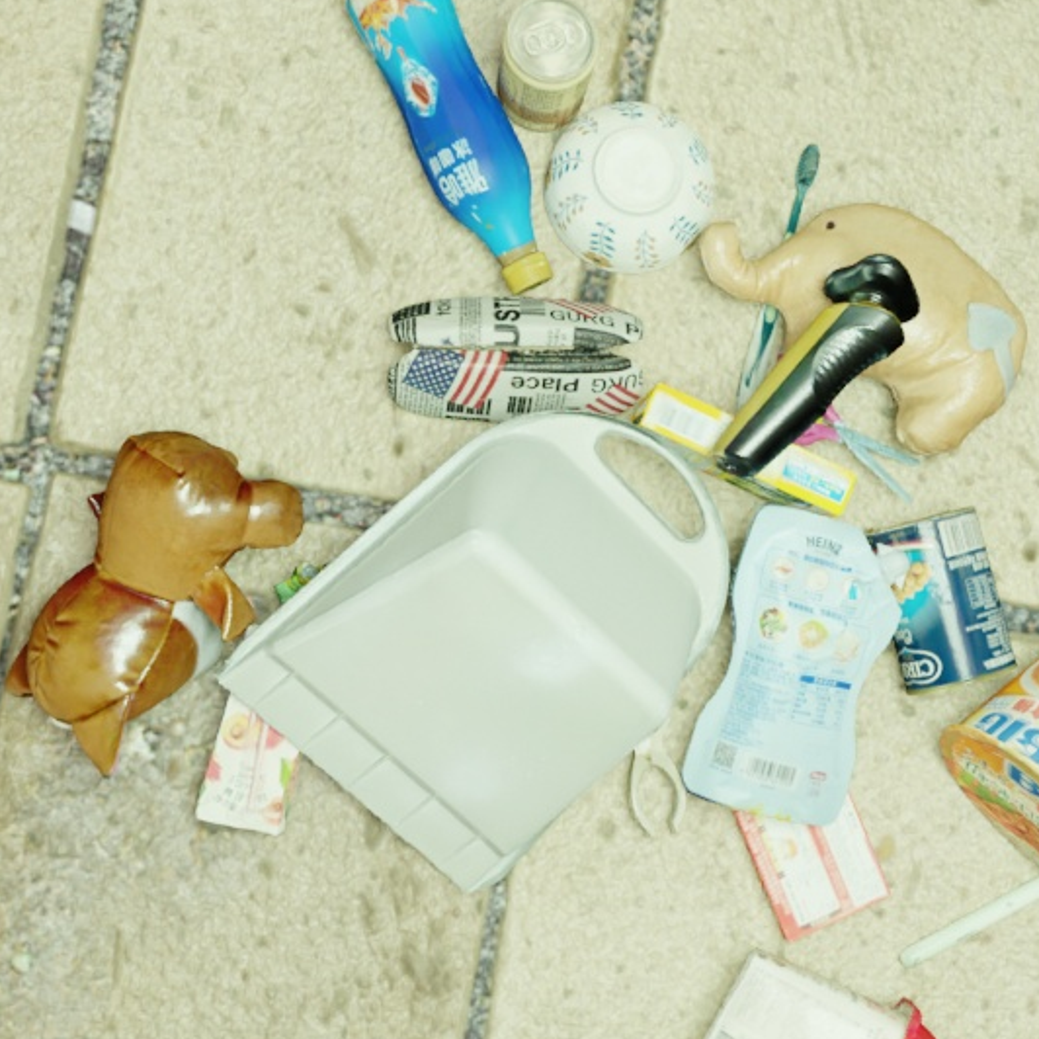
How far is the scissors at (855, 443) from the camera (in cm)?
118.2
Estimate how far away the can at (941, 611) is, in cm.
116.6
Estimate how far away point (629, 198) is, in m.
1.13
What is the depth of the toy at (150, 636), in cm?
107.2
